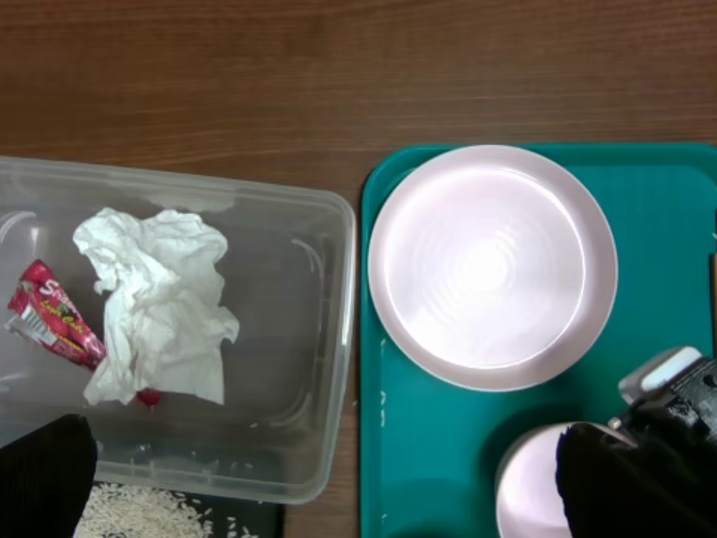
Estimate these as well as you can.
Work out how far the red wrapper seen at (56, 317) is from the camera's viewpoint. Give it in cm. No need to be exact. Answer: 34cm
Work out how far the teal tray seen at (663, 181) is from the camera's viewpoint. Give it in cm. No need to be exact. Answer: 40cm
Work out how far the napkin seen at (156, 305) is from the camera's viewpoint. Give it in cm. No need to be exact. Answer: 32cm
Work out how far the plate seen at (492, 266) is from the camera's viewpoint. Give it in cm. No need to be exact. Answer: 39cm
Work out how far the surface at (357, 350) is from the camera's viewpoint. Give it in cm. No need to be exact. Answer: 38cm
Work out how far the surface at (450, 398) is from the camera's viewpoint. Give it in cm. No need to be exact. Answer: 38cm
